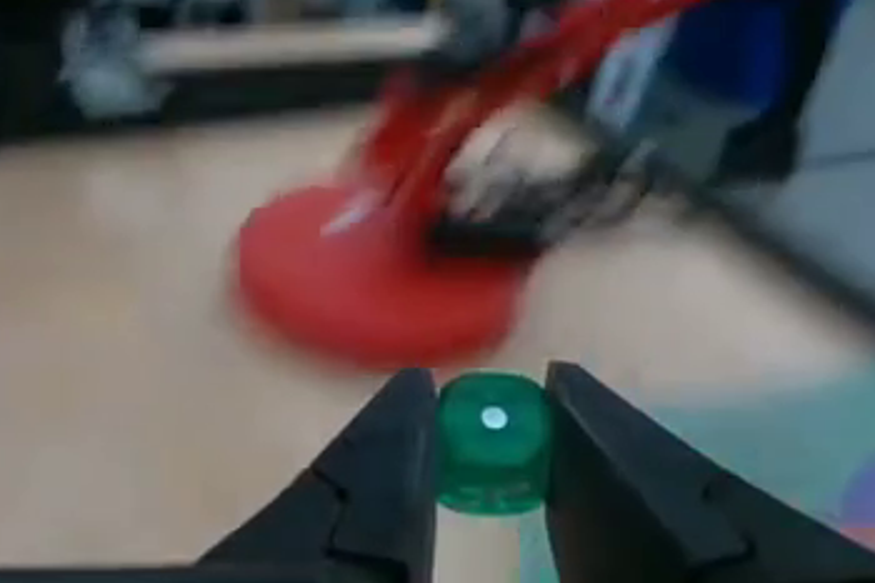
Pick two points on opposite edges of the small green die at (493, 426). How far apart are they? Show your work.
Physical size ≈ 1.7 cm
Opposite edges: (493, 374), (493, 516)
Size in pixels = 516 - 374 = 142 px
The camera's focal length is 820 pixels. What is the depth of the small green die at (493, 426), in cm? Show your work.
Distance = focal length · physical size / size in pixels = 820 · 1.7 / 142 = 9.8 cm
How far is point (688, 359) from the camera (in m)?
0.388
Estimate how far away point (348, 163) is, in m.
0.528
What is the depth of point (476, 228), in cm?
37.8
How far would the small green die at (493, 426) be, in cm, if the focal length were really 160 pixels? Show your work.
Distance = focal length · physical size / size in pixels = 160 · 1.7 / 142 = 1.9 cm
